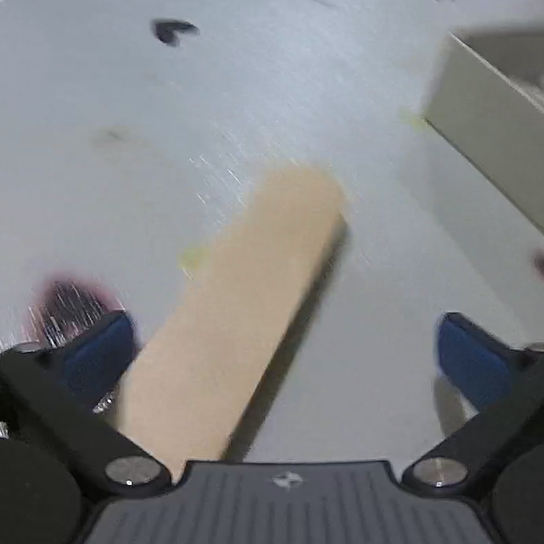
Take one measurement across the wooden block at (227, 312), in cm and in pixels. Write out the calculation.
Physical span: about 3.4 cm
Opposite edges: (186, 291), (281, 341)
Span in the image = sqrt((281 - 186)^2 + (341 - 291)^2) = 107 px
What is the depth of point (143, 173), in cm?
21.1
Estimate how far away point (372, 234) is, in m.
0.21
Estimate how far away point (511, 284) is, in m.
0.20
